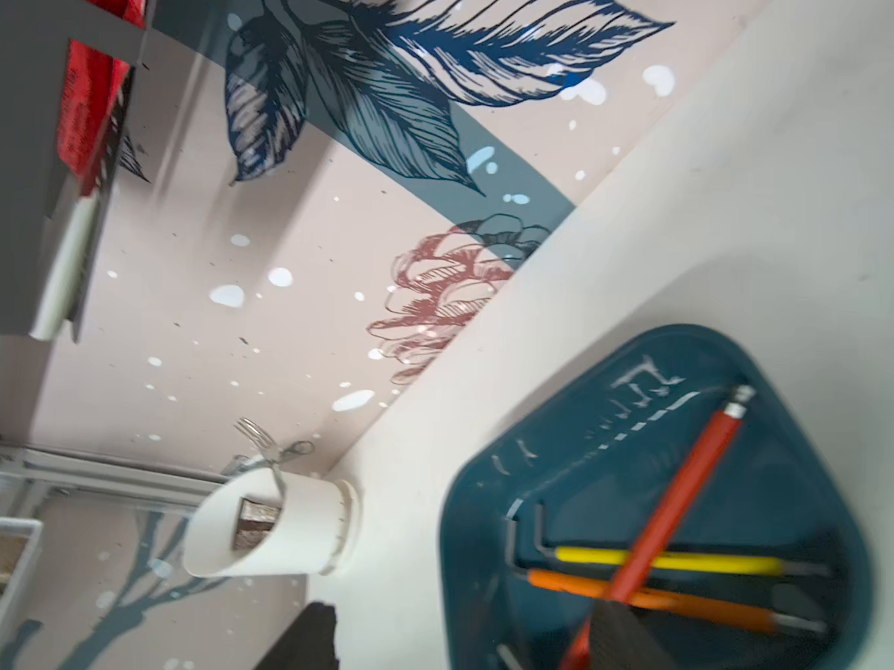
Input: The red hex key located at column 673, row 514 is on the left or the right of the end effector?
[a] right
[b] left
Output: a
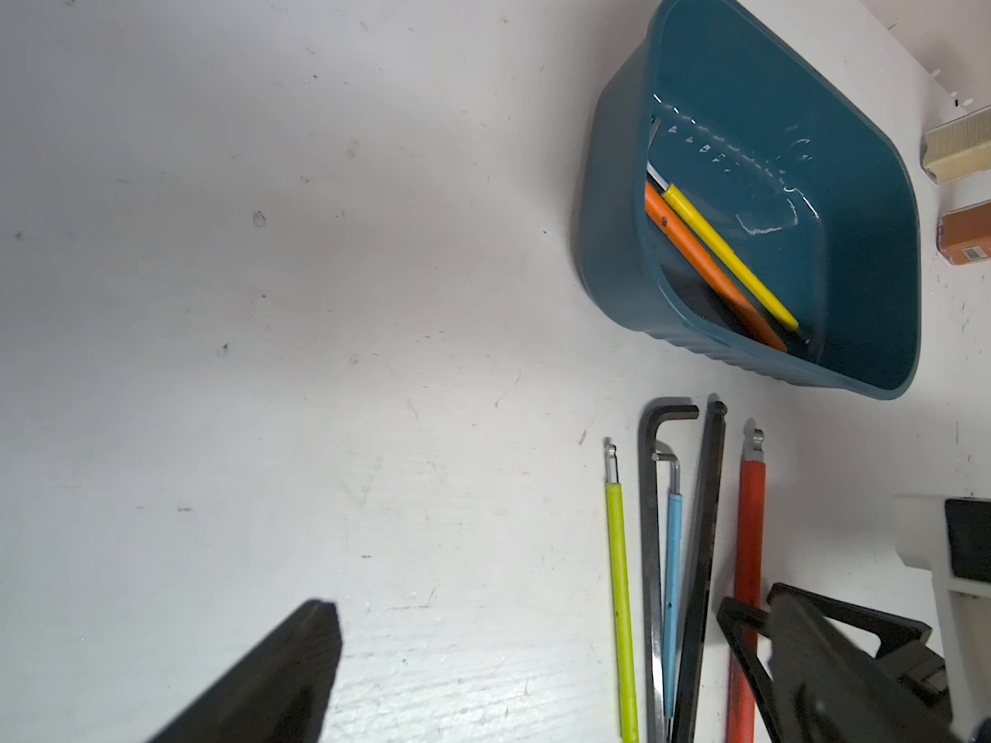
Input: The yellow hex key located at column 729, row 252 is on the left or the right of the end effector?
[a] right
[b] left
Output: a
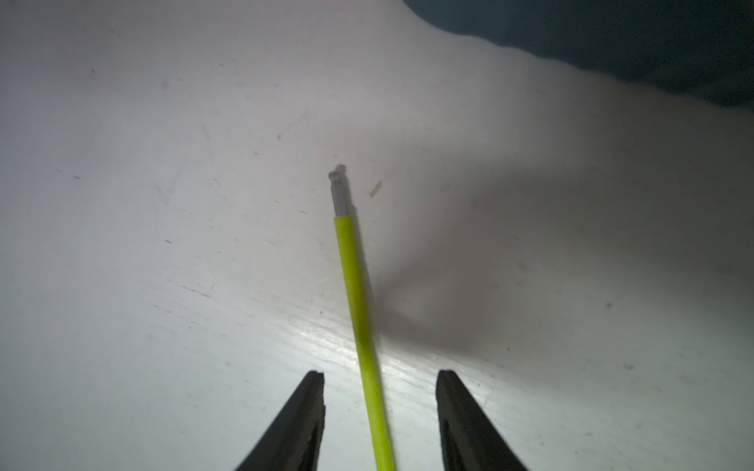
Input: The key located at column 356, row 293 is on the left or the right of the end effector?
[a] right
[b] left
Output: b
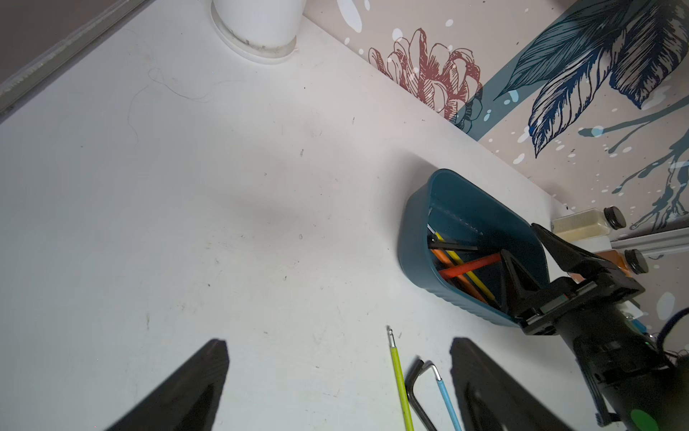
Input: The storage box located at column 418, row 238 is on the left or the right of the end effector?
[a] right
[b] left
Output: a
